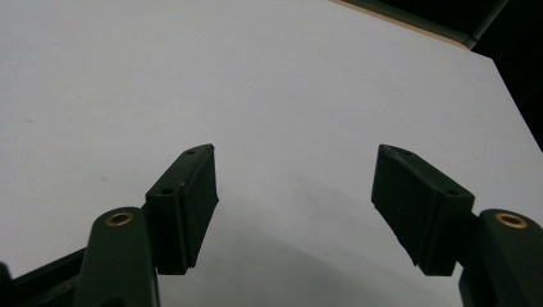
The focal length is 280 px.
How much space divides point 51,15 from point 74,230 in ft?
0.594

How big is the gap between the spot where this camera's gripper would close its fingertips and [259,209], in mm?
29

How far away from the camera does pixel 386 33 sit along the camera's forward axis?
313mm

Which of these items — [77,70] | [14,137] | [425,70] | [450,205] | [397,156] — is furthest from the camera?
[425,70]

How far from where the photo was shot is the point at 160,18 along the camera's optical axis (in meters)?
0.230

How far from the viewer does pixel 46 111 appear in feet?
0.462

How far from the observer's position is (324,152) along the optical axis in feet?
0.532

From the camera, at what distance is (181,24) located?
0.754 feet

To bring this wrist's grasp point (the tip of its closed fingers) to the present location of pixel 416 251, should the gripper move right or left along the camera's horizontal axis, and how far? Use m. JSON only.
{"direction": "right", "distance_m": 0.032}

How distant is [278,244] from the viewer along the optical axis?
0.388ft

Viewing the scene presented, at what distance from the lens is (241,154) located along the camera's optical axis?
149mm

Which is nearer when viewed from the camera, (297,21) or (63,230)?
(63,230)

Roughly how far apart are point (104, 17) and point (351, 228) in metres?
0.233

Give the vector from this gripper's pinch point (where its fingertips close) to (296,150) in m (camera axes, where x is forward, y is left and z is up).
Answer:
(0.046, -0.006, 0.008)

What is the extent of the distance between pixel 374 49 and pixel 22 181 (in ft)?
0.941

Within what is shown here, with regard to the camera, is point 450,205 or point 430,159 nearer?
point 450,205

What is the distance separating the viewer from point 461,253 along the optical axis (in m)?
0.068

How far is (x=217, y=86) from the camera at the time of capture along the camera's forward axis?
0.184 metres

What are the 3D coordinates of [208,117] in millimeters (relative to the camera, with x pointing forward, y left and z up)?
(163, 37, 21)

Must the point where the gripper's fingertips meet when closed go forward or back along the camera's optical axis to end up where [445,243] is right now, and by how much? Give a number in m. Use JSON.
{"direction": "back", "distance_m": 0.042}

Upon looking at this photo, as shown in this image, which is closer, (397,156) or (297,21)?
(397,156)

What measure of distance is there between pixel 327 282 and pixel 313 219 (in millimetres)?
28

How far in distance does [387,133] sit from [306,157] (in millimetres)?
68

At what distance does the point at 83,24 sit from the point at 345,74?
201mm

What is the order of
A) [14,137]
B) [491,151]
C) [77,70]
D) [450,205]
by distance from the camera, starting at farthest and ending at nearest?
[491,151] → [77,70] → [14,137] → [450,205]

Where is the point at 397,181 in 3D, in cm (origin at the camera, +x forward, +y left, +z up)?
(8.7, -4.0, -0.9)

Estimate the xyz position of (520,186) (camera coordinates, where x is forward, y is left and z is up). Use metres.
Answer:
(0.179, -0.162, -0.021)
